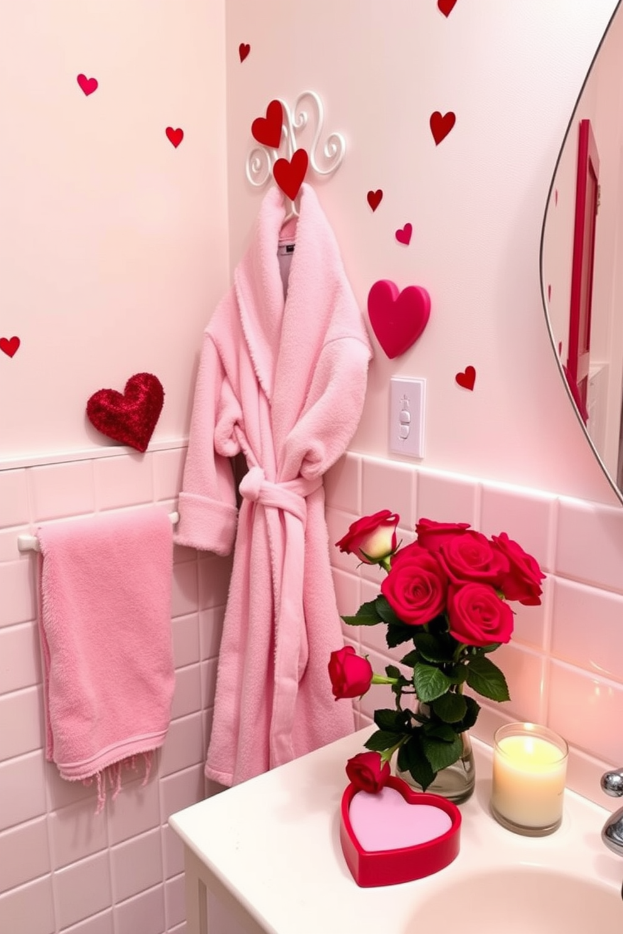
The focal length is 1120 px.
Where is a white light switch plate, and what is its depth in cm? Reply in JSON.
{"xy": [406, 415], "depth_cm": 152.8}
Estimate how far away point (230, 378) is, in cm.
169.2
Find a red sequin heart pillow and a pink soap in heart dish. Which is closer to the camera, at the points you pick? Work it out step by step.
Red sequin heart pillow: pixel (128, 410), depth ≈ 165.9 cm
Pink soap in heart dish: pixel (397, 833), depth ≈ 127.6 cm
Comparison: 127.6 < 165.9
Answer: pink soap in heart dish
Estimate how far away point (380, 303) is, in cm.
153.5
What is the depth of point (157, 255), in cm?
169.1
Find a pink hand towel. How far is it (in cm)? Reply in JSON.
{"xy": [105, 640], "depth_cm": 165.6}
